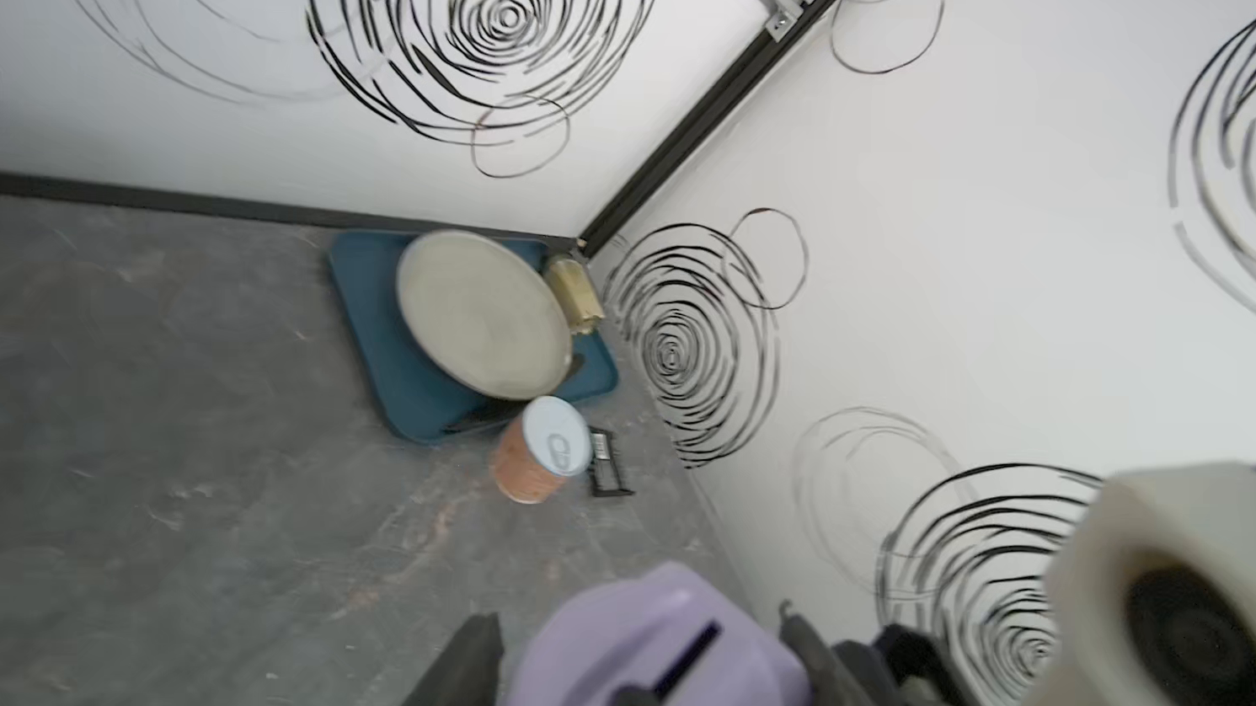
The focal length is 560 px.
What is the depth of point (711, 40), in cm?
66.3
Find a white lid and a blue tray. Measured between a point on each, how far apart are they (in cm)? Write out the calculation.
White lid: at (540, 449), depth ≈ 50.5 cm
Blue tray: at (376, 327), depth ≈ 52.3 cm
Offset across the image ≈ 18.6 cm
Depth offset = 52.3 − 50.5 = 1.8 cm
Distance = √(offset across the image² + depth offset²) = √(18.6² + 1.8²) = 18.7 cm
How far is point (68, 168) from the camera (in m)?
0.436
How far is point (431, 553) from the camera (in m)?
0.452
